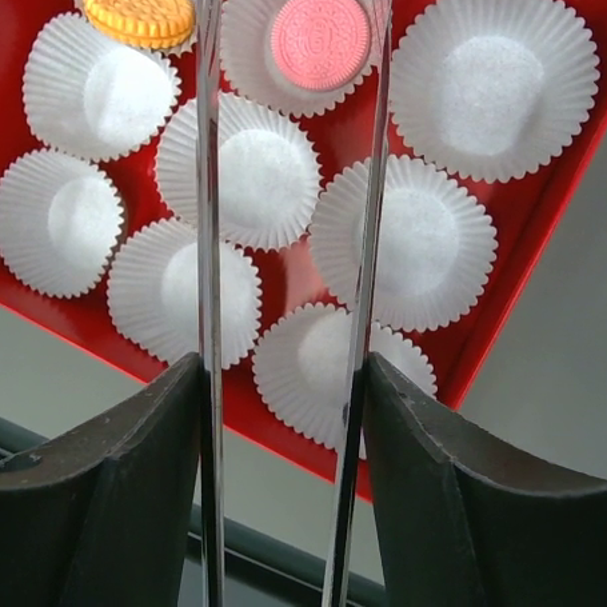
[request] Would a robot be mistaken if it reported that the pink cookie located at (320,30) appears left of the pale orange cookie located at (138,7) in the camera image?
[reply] yes
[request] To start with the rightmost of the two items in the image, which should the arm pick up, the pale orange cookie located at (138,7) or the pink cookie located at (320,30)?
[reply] the pink cookie
